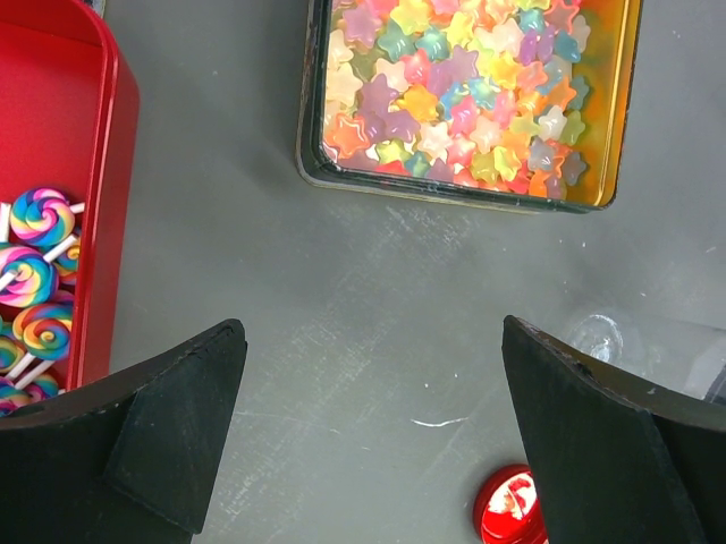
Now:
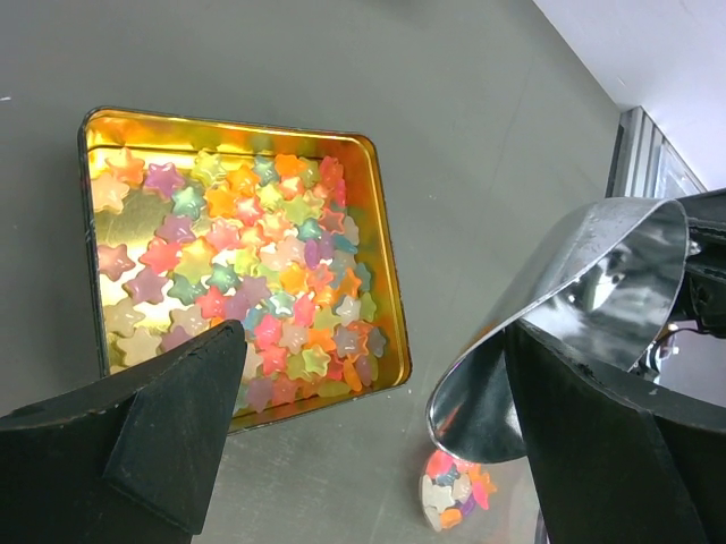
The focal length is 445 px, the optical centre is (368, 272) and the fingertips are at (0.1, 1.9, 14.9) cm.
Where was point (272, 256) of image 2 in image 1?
[487, 37]
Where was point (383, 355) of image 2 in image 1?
[577, 183]
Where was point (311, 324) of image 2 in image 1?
[508, 127]
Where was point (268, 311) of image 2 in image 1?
[469, 93]
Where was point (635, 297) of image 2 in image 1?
out of view
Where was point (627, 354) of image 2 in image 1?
out of view
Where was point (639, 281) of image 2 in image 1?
out of view
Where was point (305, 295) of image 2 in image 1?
[511, 91]
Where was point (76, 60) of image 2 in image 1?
out of view
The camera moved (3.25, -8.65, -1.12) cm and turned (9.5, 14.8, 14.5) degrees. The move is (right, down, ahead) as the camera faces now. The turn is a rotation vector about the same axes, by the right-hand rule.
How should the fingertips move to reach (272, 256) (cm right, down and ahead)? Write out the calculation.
In image 1: (487, 37)
Lens distortion: small
With the camera's turn undone = (487, 37) rotated by (-9.5, -14.8, -14.5) degrees = (318, 121)
Parallax in y = 121 - 256 = -135 px
Pixels from centre = 121 - 272 = -151 px
Depth = (focal length × move down - pixels from centre × move ahead) / parallax = (445 × (-8.65) - (-151) × (-1.12)) / (-135) = (-3849.25 - 169.12) / (-135) = -4018.37 / (-135) = 29.8 cm
Right of the camera = (x - centre x) × depth / focal length = (272 - 368) × 29.8 / 445 = -6.4 cm
Down from the camera = (y - centre y) × depth / focal length = (256 - 272) × 29.8 / 445 = -1.1 cm
From the fingertips = (right, down, depth) - fingertips = (-6.4, -1.1, 29.8) - (0.1, 1.9, 14.9) = (-6.5, -3.0, 14.9) cm
If I closed now, would that point be between the fingertips? no
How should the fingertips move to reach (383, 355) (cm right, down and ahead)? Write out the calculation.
In image 1: (577, 183)
Lens distortion: small
With the camera's turn undone = (577, 183) rotated by (-9.5, -14.8, -14.5) degrees = (430, 231)
Parallax in y = 231 - 355 = -124 px
Pixels from centre = 231 - 272 = -41 px
Depth = (focal length × move down - pixels from centre × move ahead) / parallax = (445 × (-8.65) - (-41) × (-1.12)) / (-124) = (-3849.25 - 45.92) / (-124) = -3895.17 / (-124) = 31.4 cm
Right of the camera = (x - centre x) × depth / focal length = (383 - 368) × 31.4 / 445 = 1.1 cm
Down from the camera = (y - centre y) × depth / focal length = (355 - 272) × 31.4 / 445 = 5.9 cm
From the fingertips = (right, down, depth) - fingertips = (1.1, 5.9, 31.4) - (0.1, 1.9, 14.9) = (1.0, 4.0, 16.5) cm
If I closed now, would that point be between the fingertips? no
